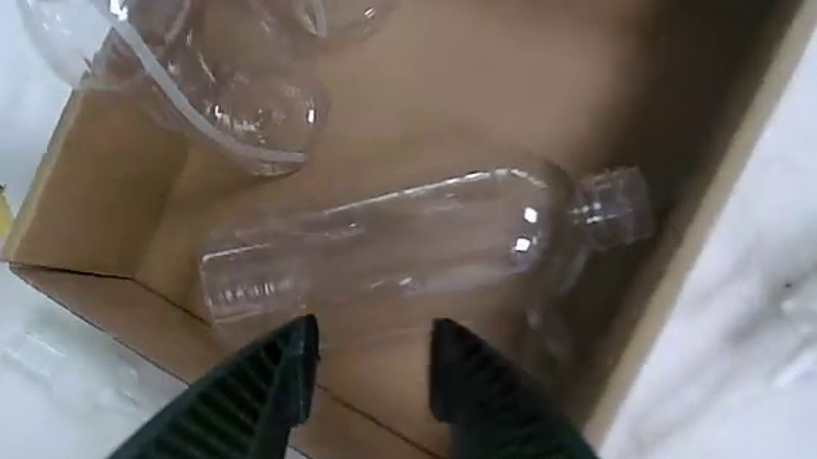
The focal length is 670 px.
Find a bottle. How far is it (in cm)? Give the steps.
Position in the image: (465, 247)
Endpoints: (209, 310), (647, 208)
Size in the image = sqrt((647 - 209)**2 + (310 - 208)**2) = 450 px
Actual size ~ 13.8 cm
Depth = focal length * actual size / size in the image = 670 * 13.8 / 450 = 20.5 cm
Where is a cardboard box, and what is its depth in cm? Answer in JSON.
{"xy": [574, 58], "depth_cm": 19.9}
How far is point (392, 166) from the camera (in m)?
0.216
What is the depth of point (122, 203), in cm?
21.5
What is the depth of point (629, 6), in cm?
19.5
